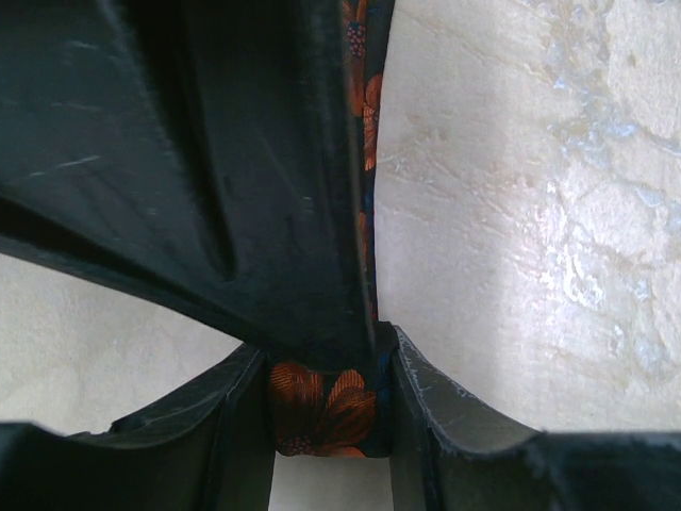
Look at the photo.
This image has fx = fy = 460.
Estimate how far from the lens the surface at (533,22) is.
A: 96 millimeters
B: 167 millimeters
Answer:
B
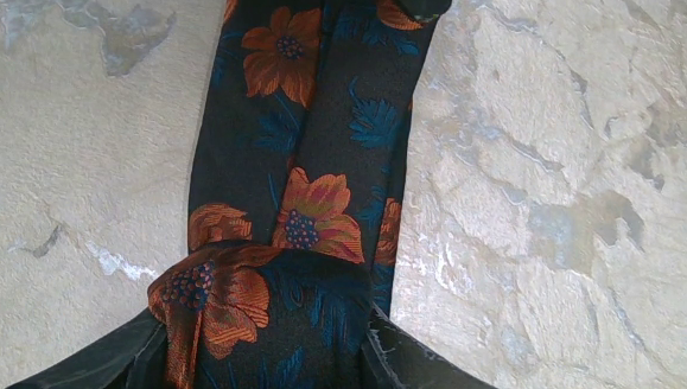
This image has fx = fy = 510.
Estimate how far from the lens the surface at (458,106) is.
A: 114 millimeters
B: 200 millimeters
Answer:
B
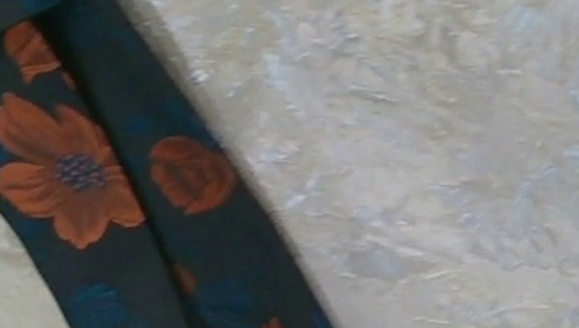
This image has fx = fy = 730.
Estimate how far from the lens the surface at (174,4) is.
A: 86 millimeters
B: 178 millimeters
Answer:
B
